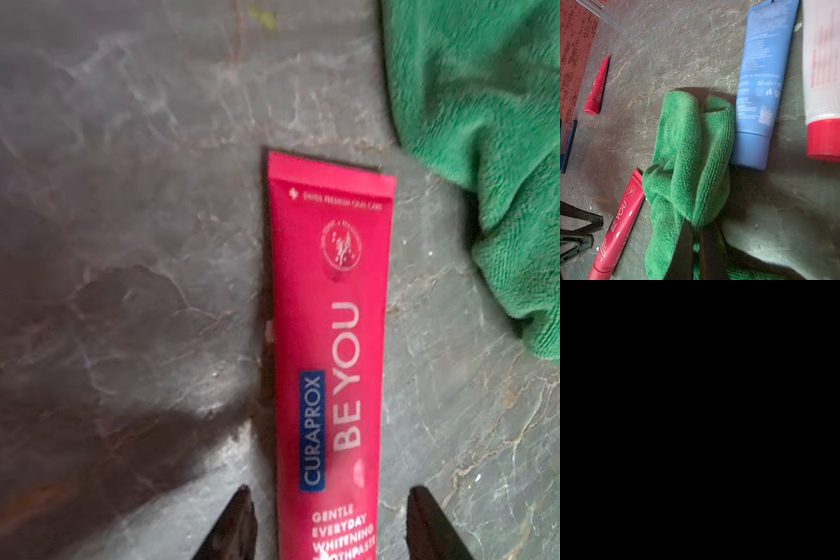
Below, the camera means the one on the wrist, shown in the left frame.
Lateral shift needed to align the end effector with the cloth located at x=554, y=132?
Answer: 75 millimeters to the right
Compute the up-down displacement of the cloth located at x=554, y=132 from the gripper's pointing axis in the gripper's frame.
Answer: 75 millimeters up
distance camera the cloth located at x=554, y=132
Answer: Approximately 127 millimeters
